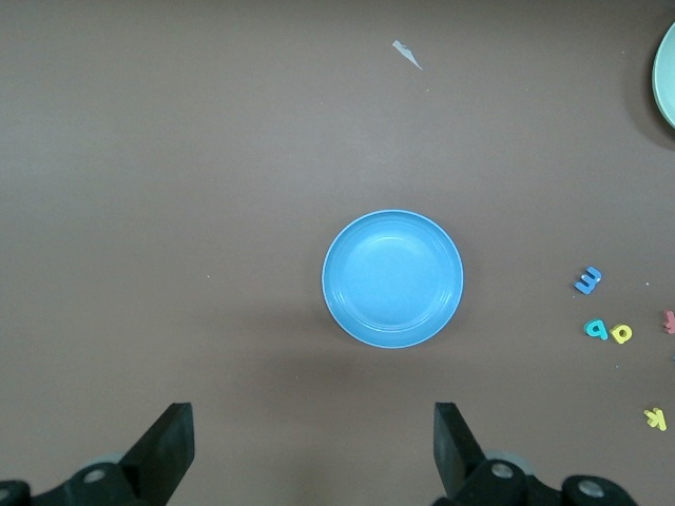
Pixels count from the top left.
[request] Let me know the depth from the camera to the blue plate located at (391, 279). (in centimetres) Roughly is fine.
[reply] 59 centimetres
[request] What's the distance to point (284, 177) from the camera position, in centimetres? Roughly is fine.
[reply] 59 centimetres
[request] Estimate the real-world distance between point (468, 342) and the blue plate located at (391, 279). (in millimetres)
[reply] 148 millimetres
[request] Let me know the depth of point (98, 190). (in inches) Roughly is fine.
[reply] 24 inches
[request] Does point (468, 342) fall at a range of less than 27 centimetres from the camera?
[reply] no
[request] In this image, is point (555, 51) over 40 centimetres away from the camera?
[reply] yes
